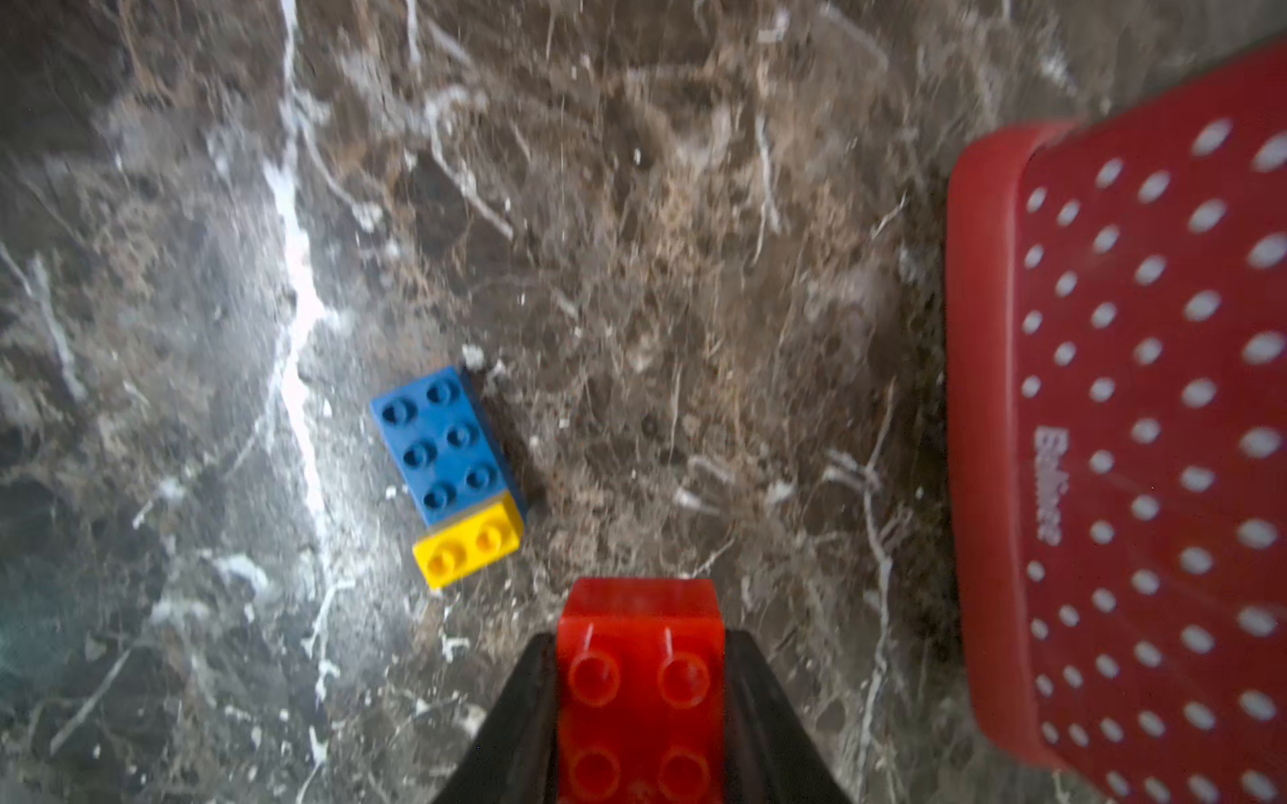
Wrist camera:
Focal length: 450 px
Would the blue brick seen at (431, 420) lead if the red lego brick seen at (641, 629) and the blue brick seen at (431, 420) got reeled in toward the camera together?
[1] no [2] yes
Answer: 1
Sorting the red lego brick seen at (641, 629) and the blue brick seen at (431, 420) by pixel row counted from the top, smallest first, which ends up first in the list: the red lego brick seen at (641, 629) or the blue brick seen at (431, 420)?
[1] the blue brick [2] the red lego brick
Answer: 1
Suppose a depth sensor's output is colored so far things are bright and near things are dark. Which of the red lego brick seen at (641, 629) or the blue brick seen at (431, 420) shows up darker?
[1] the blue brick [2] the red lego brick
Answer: 2
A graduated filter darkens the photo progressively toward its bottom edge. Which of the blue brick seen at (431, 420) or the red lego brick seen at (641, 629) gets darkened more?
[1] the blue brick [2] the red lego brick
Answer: 2
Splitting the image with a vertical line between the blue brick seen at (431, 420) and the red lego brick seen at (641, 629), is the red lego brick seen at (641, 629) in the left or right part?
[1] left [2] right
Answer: 2
